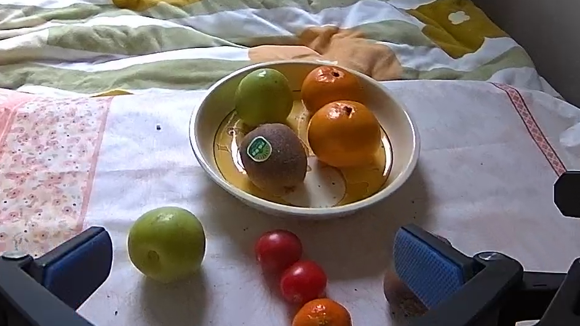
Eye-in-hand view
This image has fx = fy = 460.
Query: Does dragging the pink floral towel at (x=13, y=166) leftward take it away from the middle of the image?
(A) no
(B) yes
Result: B
Query: Sorting detections by x descending, would the pink floral towel at (x=13, y=166) come before or after an object sitting exactly at the image centre?
(A) after
(B) before
Result: A
